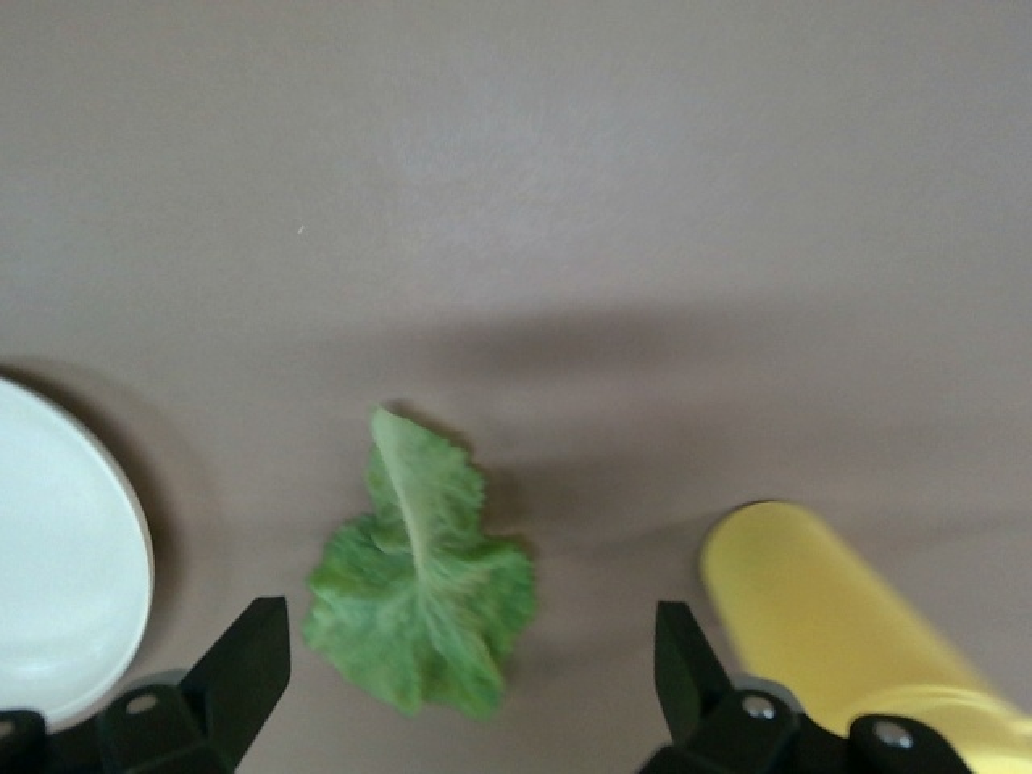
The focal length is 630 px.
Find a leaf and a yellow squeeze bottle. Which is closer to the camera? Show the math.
Leaf: pixel (424, 600), depth ≈ 31.3 cm
Yellow squeeze bottle: pixel (815, 624), depth ≈ 21.9 cm
Compare the depths: 21.9 < 31.3
Closer: yellow squeeze bottle
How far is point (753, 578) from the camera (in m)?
0.263
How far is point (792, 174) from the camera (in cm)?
27.8
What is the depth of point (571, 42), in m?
0.271
